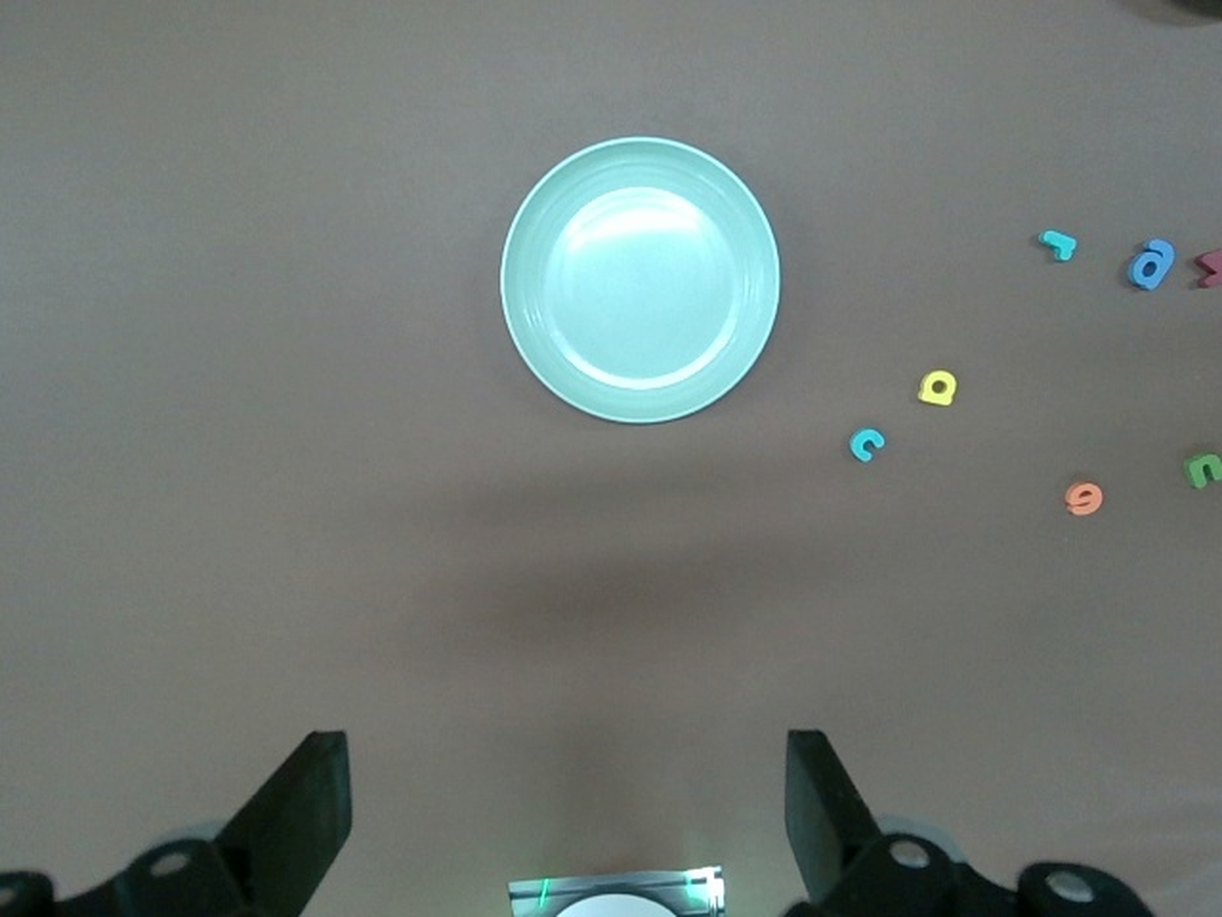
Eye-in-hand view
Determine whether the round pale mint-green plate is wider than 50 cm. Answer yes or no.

no

